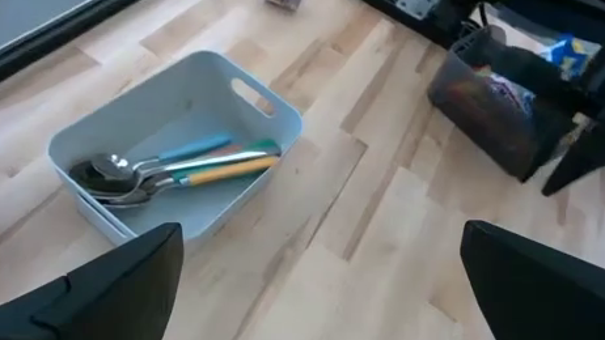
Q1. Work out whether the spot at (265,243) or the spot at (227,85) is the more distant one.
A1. the spot at (227,85)

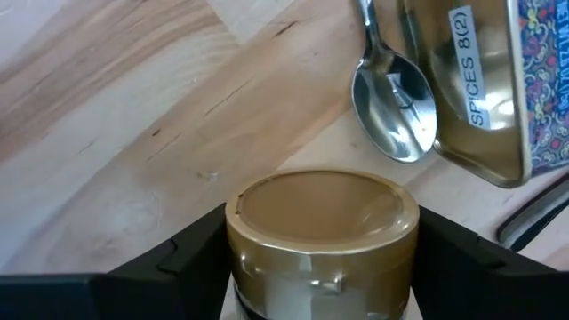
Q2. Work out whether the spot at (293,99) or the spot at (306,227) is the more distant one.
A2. the spot at (293,99)

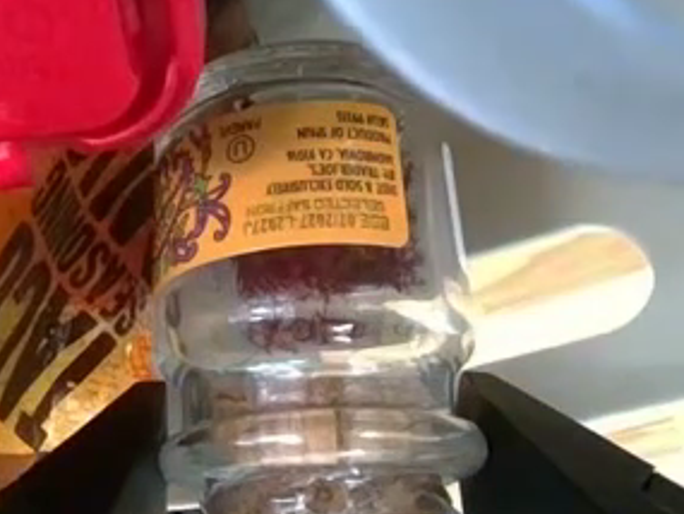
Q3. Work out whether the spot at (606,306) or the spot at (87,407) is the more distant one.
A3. the spot at (606,306)

